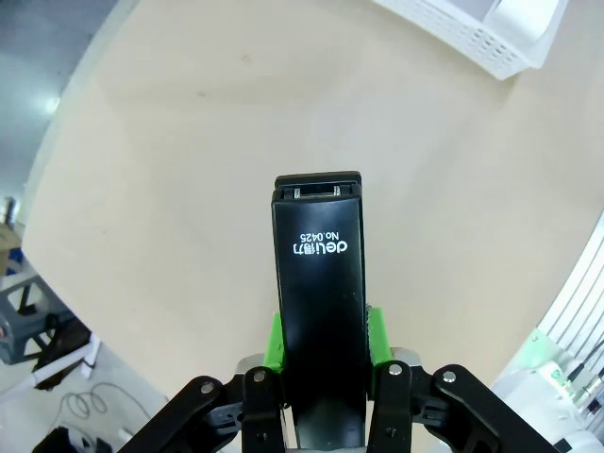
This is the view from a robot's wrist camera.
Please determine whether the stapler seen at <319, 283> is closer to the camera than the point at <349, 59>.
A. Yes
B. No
A
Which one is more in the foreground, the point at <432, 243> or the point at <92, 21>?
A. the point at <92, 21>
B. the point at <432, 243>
B
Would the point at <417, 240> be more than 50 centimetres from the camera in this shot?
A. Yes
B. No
B
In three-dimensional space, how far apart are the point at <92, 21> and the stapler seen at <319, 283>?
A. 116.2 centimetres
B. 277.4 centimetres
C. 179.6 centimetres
C
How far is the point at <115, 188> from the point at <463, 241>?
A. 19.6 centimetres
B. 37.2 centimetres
B
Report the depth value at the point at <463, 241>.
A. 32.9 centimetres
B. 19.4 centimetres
A
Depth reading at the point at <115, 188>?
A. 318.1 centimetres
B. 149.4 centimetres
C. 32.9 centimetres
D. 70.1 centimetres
C
